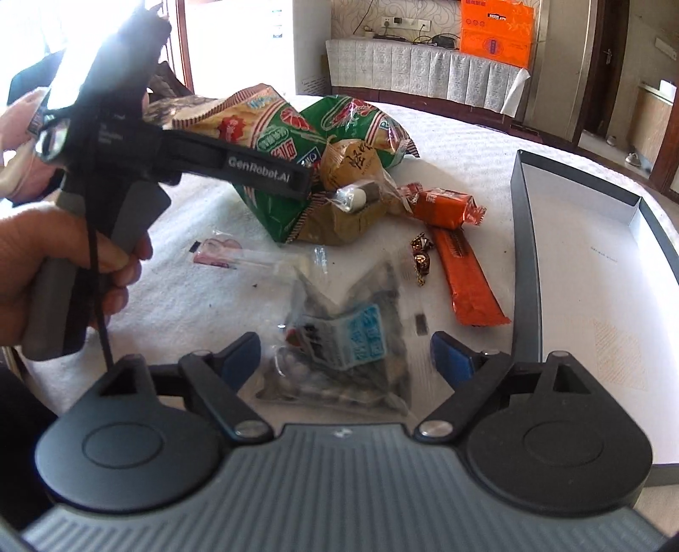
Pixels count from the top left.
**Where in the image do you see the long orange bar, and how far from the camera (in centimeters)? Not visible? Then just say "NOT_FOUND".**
<469, 277>, 19.2 cm

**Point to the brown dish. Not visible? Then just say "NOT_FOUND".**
NOT_FOUND

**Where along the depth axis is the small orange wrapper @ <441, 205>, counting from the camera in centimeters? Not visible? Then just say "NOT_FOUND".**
22.5 cm

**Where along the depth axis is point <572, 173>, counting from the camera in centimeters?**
26.9 cm

